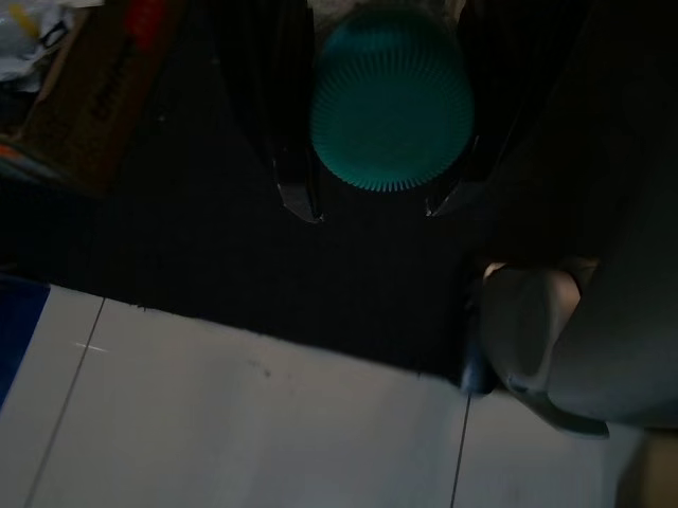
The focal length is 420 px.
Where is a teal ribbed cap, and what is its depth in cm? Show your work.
Pixel: (393, 100)
Opposite edges: (311, 99), (473, 99)
Span in pixels = 473 − 311 = 162 px
Real span ≈ 2.8 cm
Distance from the camera = focal length × real span ÷ span in pixels = 420 × 2.8 ÷ 162 = 7.3 cm
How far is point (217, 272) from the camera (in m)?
0.60
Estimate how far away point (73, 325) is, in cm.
60.4
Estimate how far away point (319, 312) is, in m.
0.59
